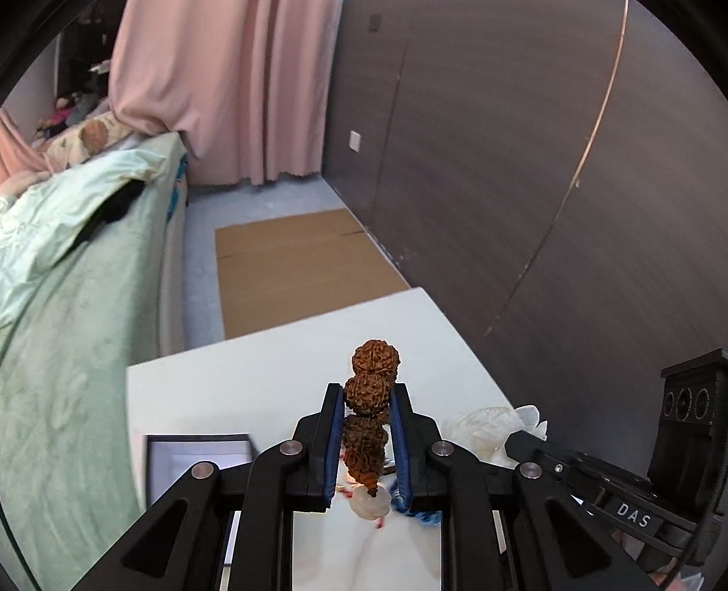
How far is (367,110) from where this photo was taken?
109.5 centimetres

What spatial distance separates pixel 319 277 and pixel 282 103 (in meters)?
0.97

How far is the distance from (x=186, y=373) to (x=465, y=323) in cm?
78.8

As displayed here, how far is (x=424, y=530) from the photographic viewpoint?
0.21m

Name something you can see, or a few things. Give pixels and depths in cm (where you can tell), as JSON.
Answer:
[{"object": "dark wall", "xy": [528, 153], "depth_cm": 53.6}, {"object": "green cover", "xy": [63, 290]}, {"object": "white table", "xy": [248, 381], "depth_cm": 30.4}, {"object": "open black jewelry box", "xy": [196, 457]}, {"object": "brown seed-bead bracelet", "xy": [368, 404]}]

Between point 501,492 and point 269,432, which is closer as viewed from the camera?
point 501,492

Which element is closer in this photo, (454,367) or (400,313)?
(454,367)

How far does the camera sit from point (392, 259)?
120.5cm

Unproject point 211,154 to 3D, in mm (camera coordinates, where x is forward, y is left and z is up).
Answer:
(1261, 793, 757)

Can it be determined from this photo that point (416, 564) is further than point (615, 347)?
No

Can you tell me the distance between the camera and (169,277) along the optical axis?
2.176ft

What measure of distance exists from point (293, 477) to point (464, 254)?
0.83 metres

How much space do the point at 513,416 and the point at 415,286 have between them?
3.091 feet

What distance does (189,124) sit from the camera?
1078 millimetres

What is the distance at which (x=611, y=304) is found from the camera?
0.43m

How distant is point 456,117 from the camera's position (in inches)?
27.37

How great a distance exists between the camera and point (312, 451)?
76mm

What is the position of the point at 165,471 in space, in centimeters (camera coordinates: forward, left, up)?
(19.1, 19.0, -16.2)
